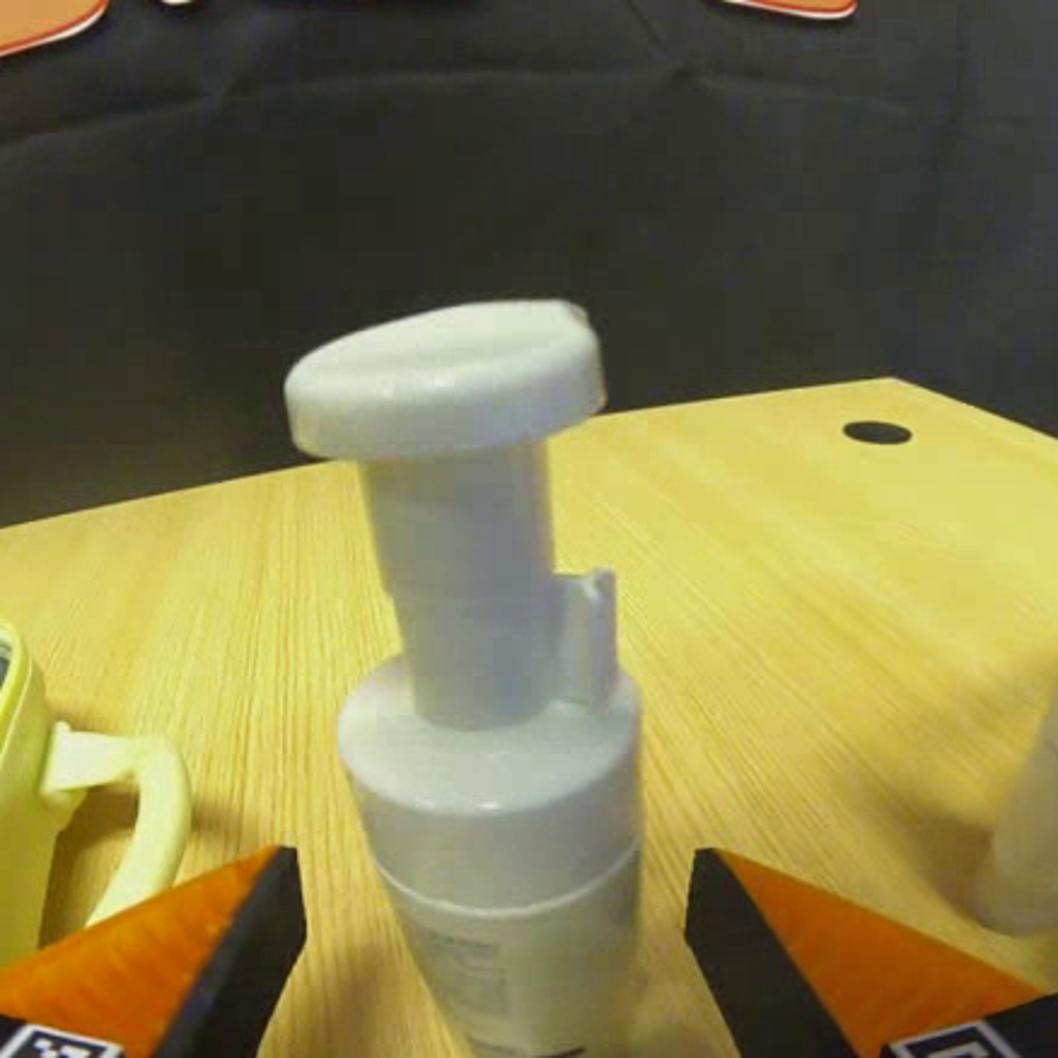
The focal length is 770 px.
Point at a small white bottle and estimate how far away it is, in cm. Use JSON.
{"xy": [498, 718], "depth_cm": 10.3}
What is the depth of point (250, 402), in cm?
55.1
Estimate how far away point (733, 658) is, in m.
0.33
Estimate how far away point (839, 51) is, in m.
0.48
